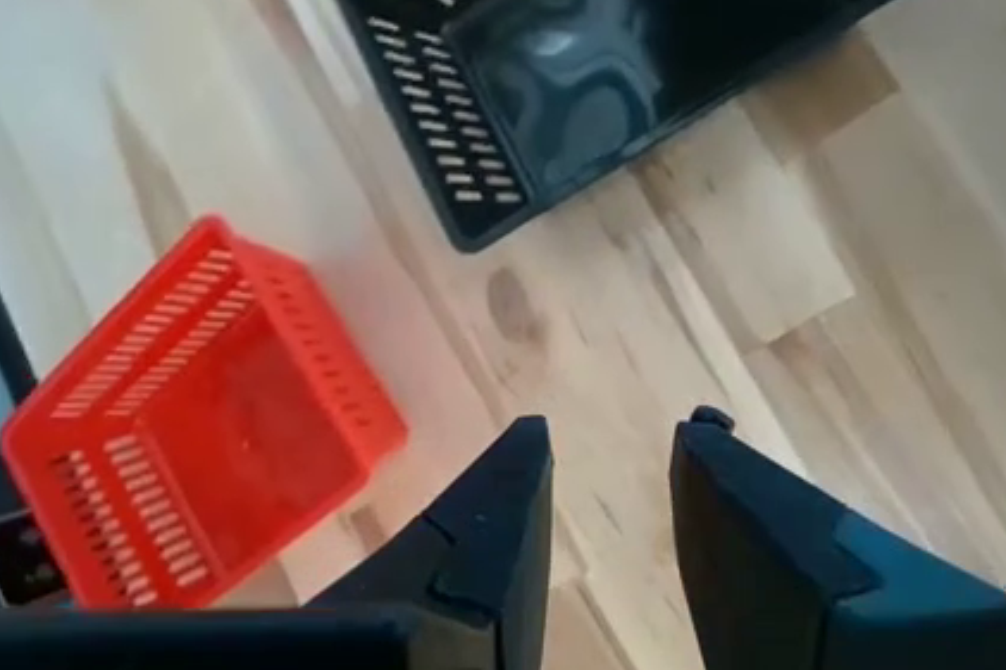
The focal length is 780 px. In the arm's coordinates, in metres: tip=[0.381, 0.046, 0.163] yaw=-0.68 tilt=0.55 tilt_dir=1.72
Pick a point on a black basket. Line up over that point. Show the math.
Black basket: pixel (570, 10)
Spot straight below the gripper: (772, 371)
Error right in the image ≈ -0.070 m
Error up in the image ≈ 0.130 m
Image right, in the arm's axes = (cos(yaw), sin(yaw)) = (cos(-0.68), sin(-0.68)) = (0.778, -0.629)
Image up, in the arm's axes = (-sin(yaw), cos(yaw)) = (0.629, 0.778)
Move = error right × image right + error up × image up = -0.070 × (0.778, -0.629) + 0.130 × (0.629, 0.778) = (0.027, 0.145) m
New position = tip + move = (0.381, 0.046) + (0.027, 0.145) = (0.408, 0.191) m
Distance to move = √(0.027² + 0.145²) = 0.147 m
Already lined up (within 0.02 m)? 0.147 ≥ 0.02, so no
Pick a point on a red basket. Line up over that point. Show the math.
Red basket: pixel (210, 423)
Spot straight below the gripper: (772, 371)
Error right in the image ≈ -0.245 m
Error up in the image ≈ -0.031 m
Image right, in the arm's axes = (cos(yaw), sin(yaw)) = (cos(-0.68), sin(-0.68)) = (0.778, -0.629)
Image up, in the arm's axes = (-sin(yaw), cos(yaw)) = (0.629, 0.778)
Move = error right × image right + error up × image up = -0.245 × (0.778, -0.629) + (-0.031) × (0.629, 0.778) = (-0.210, 0.130) m
New position = tip + move = (0.381, 0.046) + (-0.210, 0.130) = (0.171, 0.176) m
Distance to move = √((-0.210)² + 0.130²) = 0.247 m
Already lined up (within 0.02 m)? 0.247 ≥ 0.02, so no
